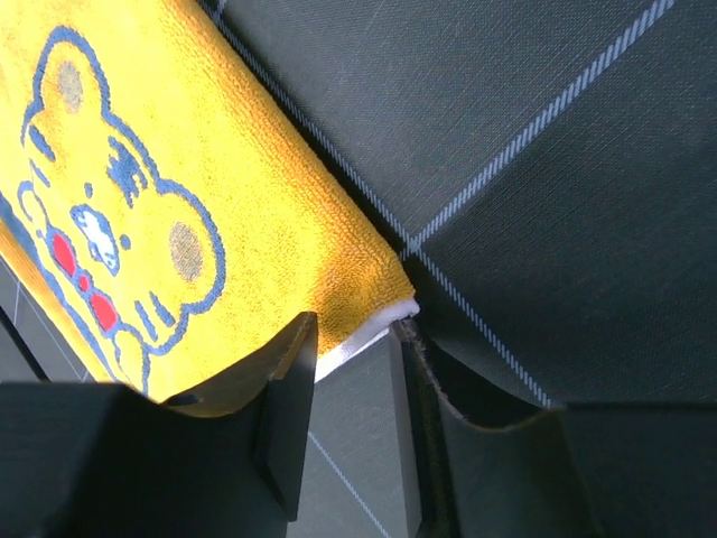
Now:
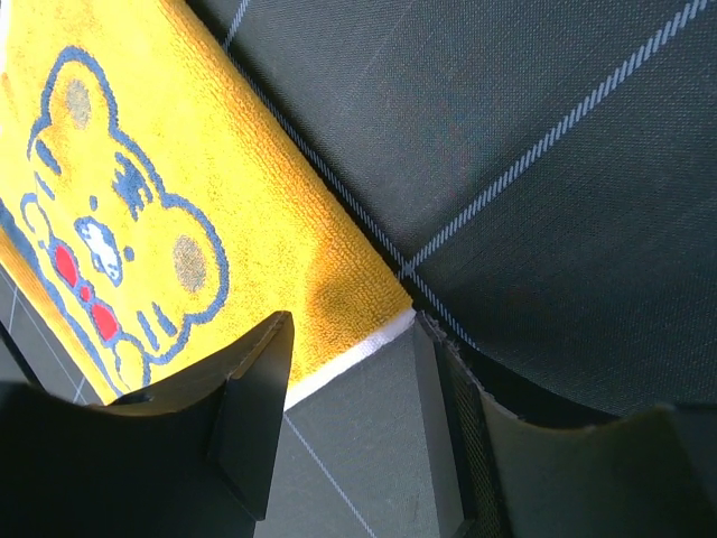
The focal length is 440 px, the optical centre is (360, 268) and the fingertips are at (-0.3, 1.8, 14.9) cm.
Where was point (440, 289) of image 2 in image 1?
[448, 267]
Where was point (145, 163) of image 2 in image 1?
[138, 147]
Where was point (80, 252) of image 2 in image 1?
[77, 241]
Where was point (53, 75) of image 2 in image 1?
[44, 57]
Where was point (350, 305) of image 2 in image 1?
[354, 290]
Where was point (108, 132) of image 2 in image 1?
[100, 116]
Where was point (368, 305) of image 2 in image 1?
[369, 290]
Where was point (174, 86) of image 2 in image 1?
[165, 66]
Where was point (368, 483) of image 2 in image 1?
[374, 473]
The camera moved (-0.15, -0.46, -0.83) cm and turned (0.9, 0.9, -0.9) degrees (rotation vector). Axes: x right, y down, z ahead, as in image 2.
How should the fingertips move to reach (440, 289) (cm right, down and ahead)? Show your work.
Same point in image 1: (448, 267)
Lens distortion: small
Without the rotation = (448, 267) rotated by (-0.9, -0.9, 0.9) degrees = (441, 275)
Parallax in y = 275 - 289 = -14 px
Pixels from centre = 275 - 268 = 7 px
Depth = (focal length · move down - pixels from centre · move ahead) / parallax = (440 · (-0.46) - 7 · (-0.83)) / (-14) = (-202.4 - (-5.81)) / (-14) = -196.59 / (-14) = 14.0 cm
Right of the camera = (x - centre x) · depth / focal length = (440 - 360) · 14.0 / 440 = 2.5 cm
Down from the camera = (y - centre y) · depth / focal length = (289 - 268) · 14.0 / 440 = 0.7 cm
Offset = (right, down, depth) - fingertips = (2.5, 0.7, 14.0) - (-0.3, 1.8, 14.9) = (2.8, -1.1, -0.9) cm
Between the fingers? maybe
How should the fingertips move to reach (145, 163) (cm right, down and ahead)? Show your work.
Same point in image 1: (138, 147)
Lens distortion: small
Without the rotation = (138, 147) rotated by (-0.9, -0.9, 0.9) degrees = (132, 150)
Parallax in x = 132 - 145 = -13 px
Pixels from centre = 132 - 360 = -228 px
Depth = (focal length · move right - pixels from centre · move ahead) / parallax = (440 · (-0.15) - (-228) · (-0.83)) / (-13) = (-66 - 189.24) / (-13) = -255.24 / (-13) = 19.6 cm
Right of the camera = (x - centre x) · depth / focal length = (145 - 360) · 19.6 / 440 = -9.6 cm
Down from the camera = (y - centre y) · depth / focal length = (163 - 268) · 19.6 / 440 = -4.7 cm
Offset = (right, down, depth) - fingertips = (-9.6, -4.7, 19.6) - (-0.3, 1.8, 14.9) = (-9.3, -6.5, 4.7) cm
Between the fingers? no
